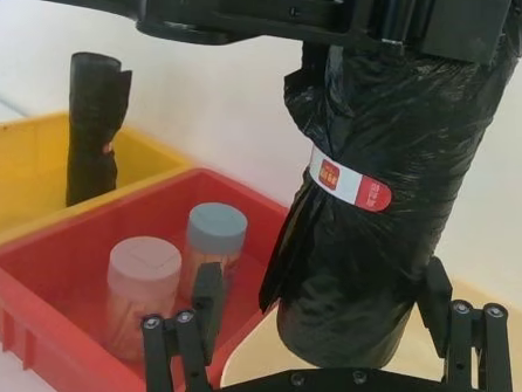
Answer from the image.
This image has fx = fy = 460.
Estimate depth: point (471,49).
About 10.4 centimeters.

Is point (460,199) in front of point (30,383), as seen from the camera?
No.

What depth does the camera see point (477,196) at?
About 38.4 centimeters.

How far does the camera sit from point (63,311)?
About 38.4 centimeters.

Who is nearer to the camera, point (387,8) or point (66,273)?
Point (387,8).

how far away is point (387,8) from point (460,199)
About 33.9 centimeters.

